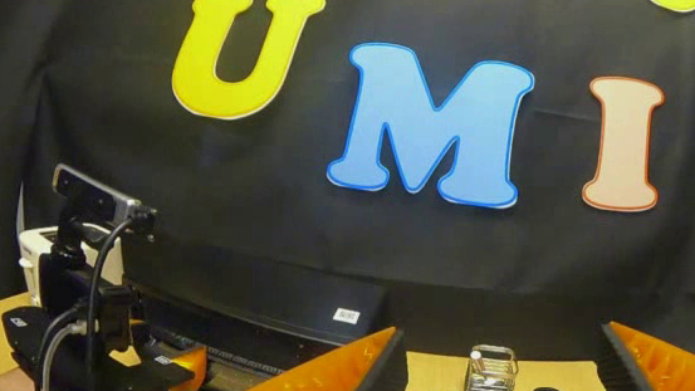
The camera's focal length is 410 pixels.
Which is at a greater distance from the camera, the point at x=351, y=203 or the oven at x=257, y=307? -> The point at x=351, y=203.
Quick sanity check: the point at x=667, y=264 more than 1300 mm out from the camera? Return a boolean. -> False
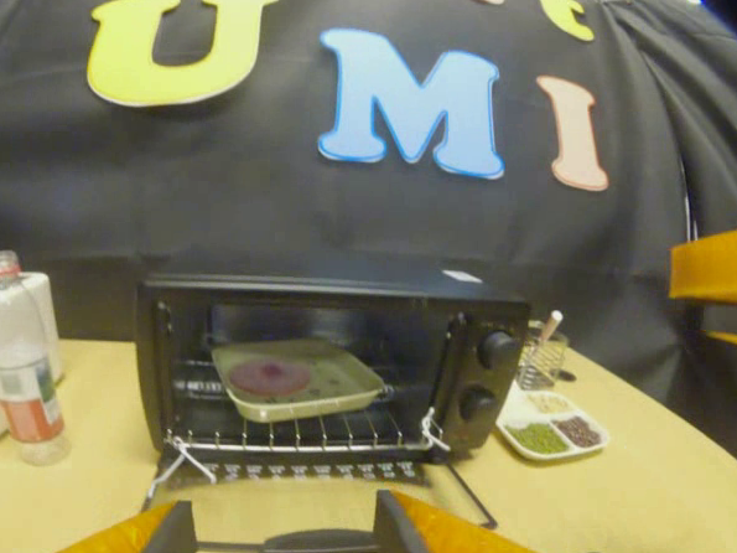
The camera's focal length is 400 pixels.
Which is at a greater distance from the camera, the point at x=261, y=443 or the door handle at x=309, y=546? -> The point at x=261, y=443.
Quick sanity check: the point at x=87, y=330 more than 200 mm out from the camera? Return a boolean. -> True
